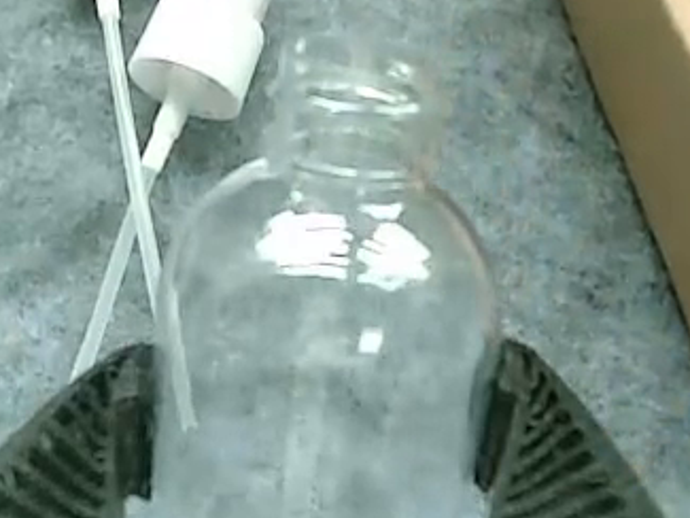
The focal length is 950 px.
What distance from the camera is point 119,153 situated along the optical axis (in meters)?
0.19

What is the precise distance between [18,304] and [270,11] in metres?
0.08

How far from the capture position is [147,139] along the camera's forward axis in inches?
7.62

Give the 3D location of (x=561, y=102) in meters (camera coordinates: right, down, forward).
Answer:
(0.045, -0.033, 0.200)

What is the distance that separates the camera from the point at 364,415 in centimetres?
11.6

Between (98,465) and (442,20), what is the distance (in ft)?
0.44

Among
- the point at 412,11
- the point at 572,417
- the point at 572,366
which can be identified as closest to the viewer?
the point at 572,417

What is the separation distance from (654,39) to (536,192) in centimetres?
3.9

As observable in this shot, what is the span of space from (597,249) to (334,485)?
0.09 m

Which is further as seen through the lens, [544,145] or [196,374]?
[544,145]

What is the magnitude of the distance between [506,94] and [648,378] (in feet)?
0.21

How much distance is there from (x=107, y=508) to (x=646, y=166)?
12.6 cm

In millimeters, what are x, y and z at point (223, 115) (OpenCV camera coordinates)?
(-24, -28, 187)

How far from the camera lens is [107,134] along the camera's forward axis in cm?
19.4

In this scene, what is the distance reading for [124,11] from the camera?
20.2cm

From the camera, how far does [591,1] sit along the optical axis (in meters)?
0.19

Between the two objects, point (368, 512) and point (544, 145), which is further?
point (544, 145)

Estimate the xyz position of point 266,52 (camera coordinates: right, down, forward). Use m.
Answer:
(-0.017, -0.044, 0.201)

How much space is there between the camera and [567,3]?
20.2 centimetres

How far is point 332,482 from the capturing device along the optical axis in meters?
0.12

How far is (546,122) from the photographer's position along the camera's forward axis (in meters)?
0.20

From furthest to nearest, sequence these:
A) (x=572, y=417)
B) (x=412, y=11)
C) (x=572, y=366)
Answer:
1. (x=412, y=11)
2. (x=572, y=366)
3. (x=572, y=417)
